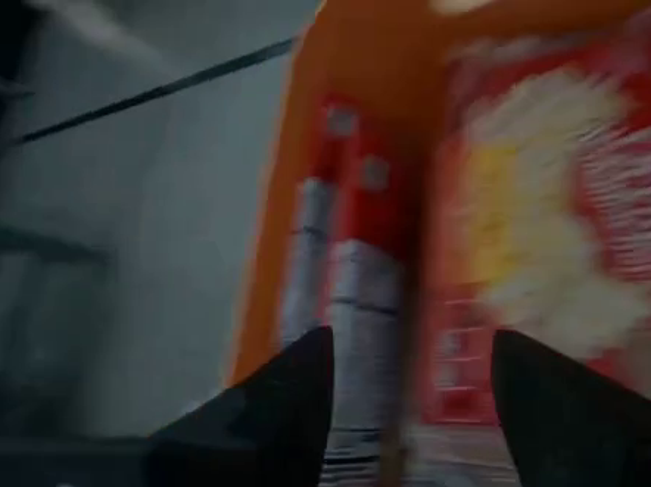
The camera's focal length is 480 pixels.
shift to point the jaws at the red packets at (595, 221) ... right 0.057 m, up 0.019 m
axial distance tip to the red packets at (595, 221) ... 0.047 m
